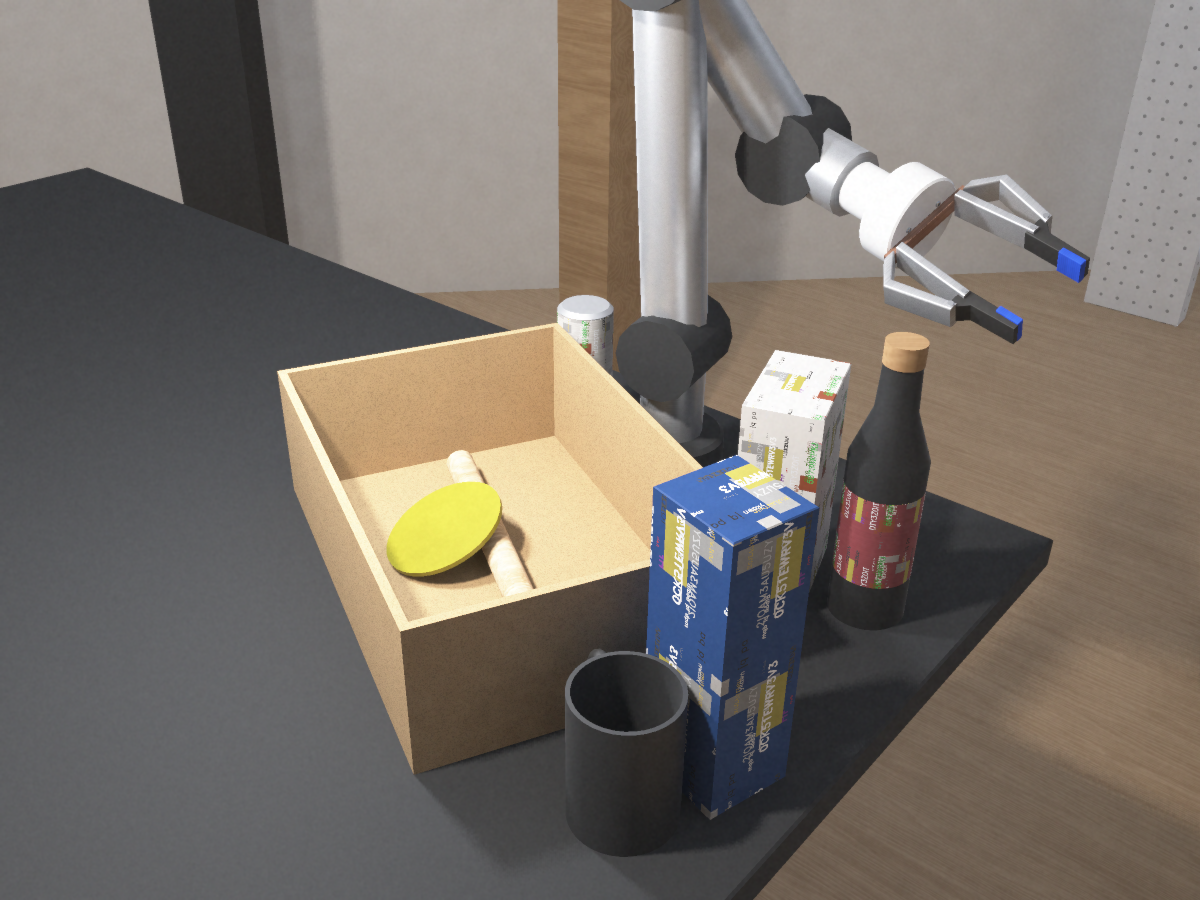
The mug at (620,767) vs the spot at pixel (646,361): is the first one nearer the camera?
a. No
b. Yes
b

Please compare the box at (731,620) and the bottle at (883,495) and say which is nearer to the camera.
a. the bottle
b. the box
b

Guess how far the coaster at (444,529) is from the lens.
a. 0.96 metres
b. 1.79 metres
a

